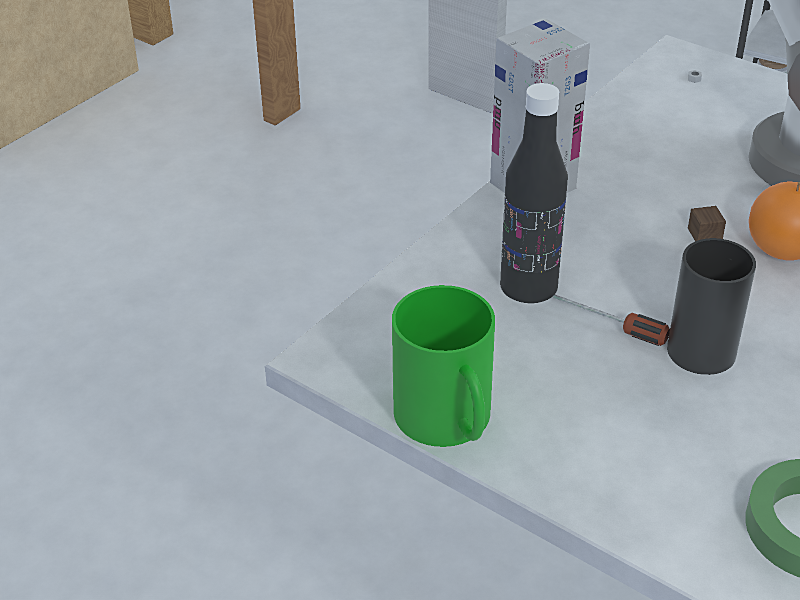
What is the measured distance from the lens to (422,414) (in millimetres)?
1132

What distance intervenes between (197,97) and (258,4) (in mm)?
414

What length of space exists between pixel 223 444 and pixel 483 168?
3.482 ft

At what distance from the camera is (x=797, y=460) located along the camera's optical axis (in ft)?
3.622

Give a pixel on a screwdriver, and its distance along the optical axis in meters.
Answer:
(633, 324), 1.248 meters

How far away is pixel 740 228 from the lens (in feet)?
4.582

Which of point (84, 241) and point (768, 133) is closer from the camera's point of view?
point (768, 133)

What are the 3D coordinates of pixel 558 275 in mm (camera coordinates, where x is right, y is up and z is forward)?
(162, 25, 1306)

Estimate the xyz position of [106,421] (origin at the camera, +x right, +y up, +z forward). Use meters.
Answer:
(-0.568, -0.235, 2.474)

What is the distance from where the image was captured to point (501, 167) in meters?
1.435

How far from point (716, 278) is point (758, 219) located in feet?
0.448

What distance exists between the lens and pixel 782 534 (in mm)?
1042

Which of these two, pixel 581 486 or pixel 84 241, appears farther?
pixel 84 241

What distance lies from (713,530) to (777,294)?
33.1cm

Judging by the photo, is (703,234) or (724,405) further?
(703,234)

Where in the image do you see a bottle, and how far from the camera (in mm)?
(534, 204), 1224 mm

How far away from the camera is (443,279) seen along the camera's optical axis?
1.335 m

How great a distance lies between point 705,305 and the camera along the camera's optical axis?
116.9 centimetres

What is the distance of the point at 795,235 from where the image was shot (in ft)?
4.278
